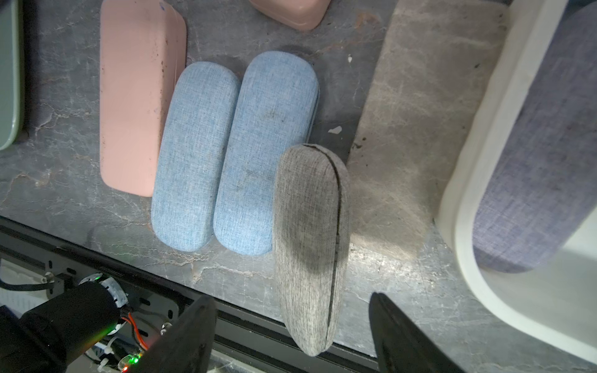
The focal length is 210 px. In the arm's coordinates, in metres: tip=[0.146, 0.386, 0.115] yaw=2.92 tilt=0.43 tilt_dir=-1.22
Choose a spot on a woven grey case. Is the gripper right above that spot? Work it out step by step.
Woven grey case: pixel (312, 229)
Where the gripper would land: (307, 267)
Gap right in the image ≈ 0.003 m
Gap up in the image ≈ 0.023 m
Image right, in the arm's axes = (cos(yaw), sin(yaw)) = (cos(2.92), sin(2.92)) = (-0.976, 0.220)
Image up, in the arm's axes = (-sin(yaw), cos(yaw)) = (-0.220, -0.976)
Move = gap right × image right + gap up × image up = 0.003 × (-0.976, 0.220) + 0.023 × (-0.220, -0.976) = (-0.008, -0.022) m
Target = tip + move = (0.146, 0.386) + (-0.008, -0.022) = (0.138, 0.364) m
Length of the move = √((-0.008)² + (-0.022)²) = 0.023 m
Lined up (within 0.02 m)? 0.023 ≥ 0.02, so no
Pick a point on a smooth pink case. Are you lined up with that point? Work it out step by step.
Smooth pink case: pixel (141, 26)
Where the gripper would land: (307, 267)
Gap right in the image ≈ -0.149 m
Gap up in the image ≈ 0.166 m
Image right, in the arm's axes = (cos(yaw), sin(yaw)) = (cos(2.92), sin(2.92)) = (-0.976, 0.220)
Image up, in the arm's axes = (-sin(yaw), cos(yaw)) = (-0.220, -0.976)
Move = gap right × image right + gap up × image up = -0.149 × (-0.976, 0.220) + 0.166 × (-0.220, -0.976) = (0.109, -0.195) m
Target = tip + move = (0.146, 0.386) + (0.109, -0.195) = (0.255, 0.191) m
Length of the move = √(0.109² + (-0.195)²) = 0.223 m
Lined up (within 0.02 m)? 0.223 ≥ 0.02, so no
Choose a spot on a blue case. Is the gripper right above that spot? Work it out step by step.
Blue case: pixel (278, 95)
Where the gripper would land: (307, 267)
Gap right in the image ≈ -0.028 m
Gap up in the image ≈ 0.105 m
Image right, in the arm's axes = (cos(yaw), sin(yaw)) = (cos(2.92), sin(2.92)) = (-0.976, 0.220)
Image up, in the arm's axes = (-sin(yaw), cos(yaw)) = (-0.220, -0.976)
Move = gap right × image right + gap up × image up = -0.028 × (-0.976, 0.220) + 0.105 × (-0.220, -0.976) = (0.004, -0.109) m
Target = tip + move = (0.146, 0.386) + (0.004, -0.109) = (0.150, 0.277) m
Length of the move = √(0.004² + (-0.109)²) = 0.109 m
Lined up (within 0.02 m)? 0.109 ≥ 0.02, so no
